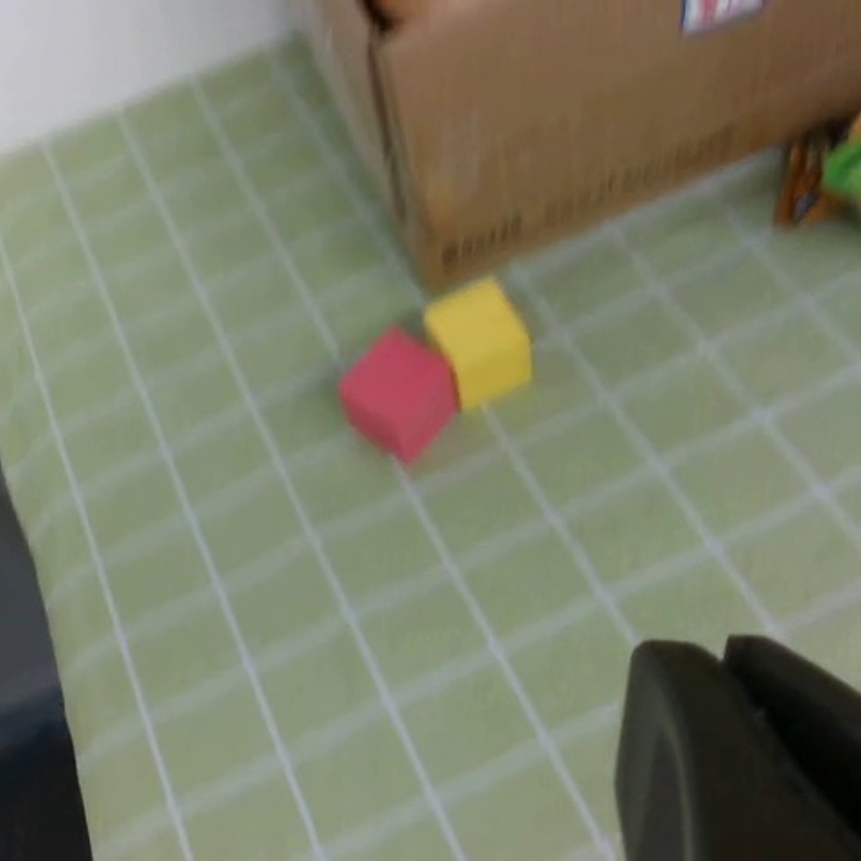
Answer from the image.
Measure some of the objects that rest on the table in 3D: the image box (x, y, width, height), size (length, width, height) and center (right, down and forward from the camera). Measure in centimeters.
- red cube: [339, 328, 120, 135]; [4.4, 3.9, 3.7]; [-1.4, -1.2, 48.9] cm
- yellow cube: [423, 278, 110, 131]; [3.9, 3.7, 3.7]; [2.1, -3.6, 49.9] cm

